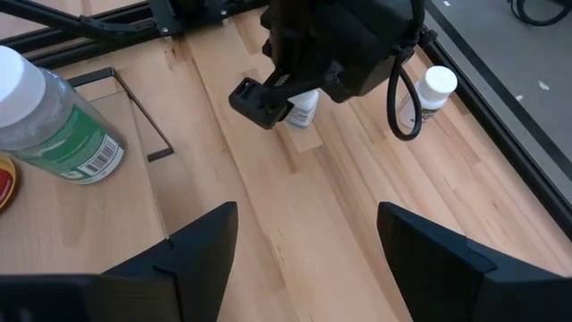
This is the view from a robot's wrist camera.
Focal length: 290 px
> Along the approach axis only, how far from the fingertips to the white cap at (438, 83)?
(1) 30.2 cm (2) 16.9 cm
(1) 30.2 cm
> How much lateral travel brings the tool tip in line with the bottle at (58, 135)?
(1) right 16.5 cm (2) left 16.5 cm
(2) left 16.5 cm
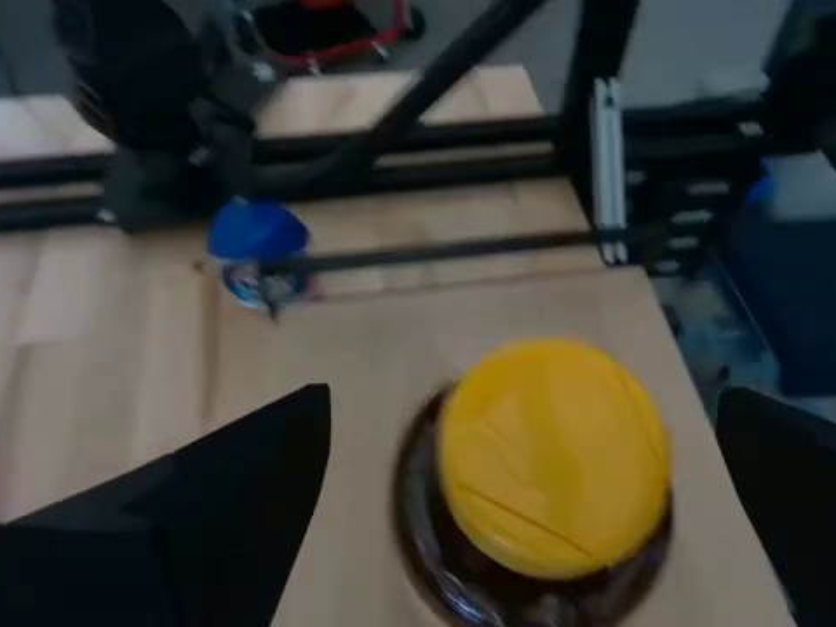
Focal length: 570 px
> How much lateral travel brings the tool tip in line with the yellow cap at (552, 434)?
right 0.4 cm
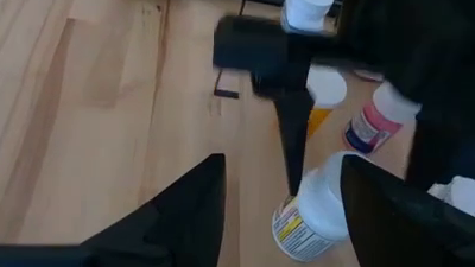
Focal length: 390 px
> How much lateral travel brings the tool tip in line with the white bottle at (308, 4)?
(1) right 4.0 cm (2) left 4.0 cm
(1) right 4.0 cm
